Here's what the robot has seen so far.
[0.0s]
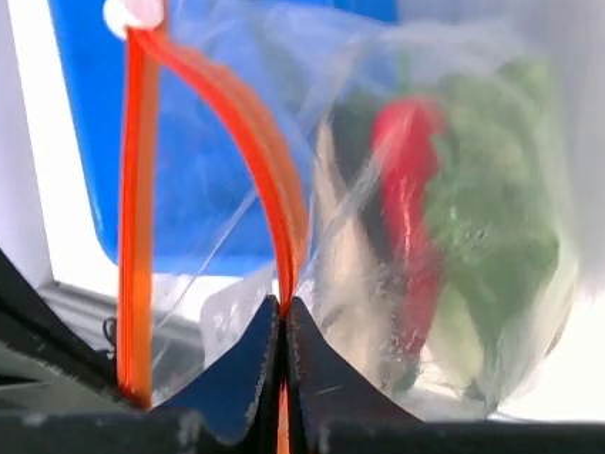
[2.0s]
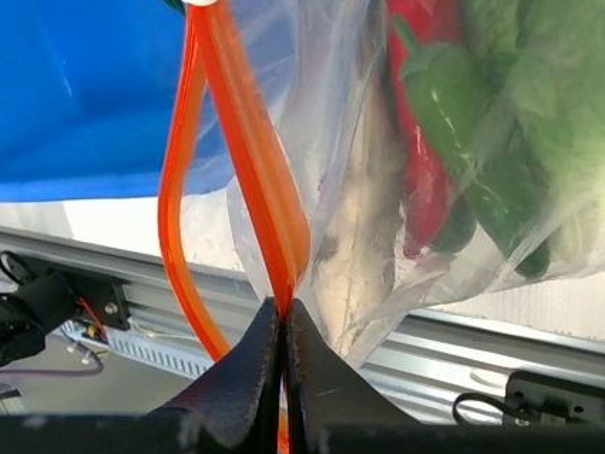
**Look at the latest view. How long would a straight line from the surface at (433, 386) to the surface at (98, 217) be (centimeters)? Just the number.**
38.4

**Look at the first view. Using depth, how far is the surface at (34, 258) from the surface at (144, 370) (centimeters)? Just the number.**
78.8

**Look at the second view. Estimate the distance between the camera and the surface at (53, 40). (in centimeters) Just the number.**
50.2

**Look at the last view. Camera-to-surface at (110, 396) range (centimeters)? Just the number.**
76.0

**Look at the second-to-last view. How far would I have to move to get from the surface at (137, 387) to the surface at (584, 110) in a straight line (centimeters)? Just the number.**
34.7

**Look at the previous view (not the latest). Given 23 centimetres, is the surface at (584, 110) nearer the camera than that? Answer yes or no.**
no

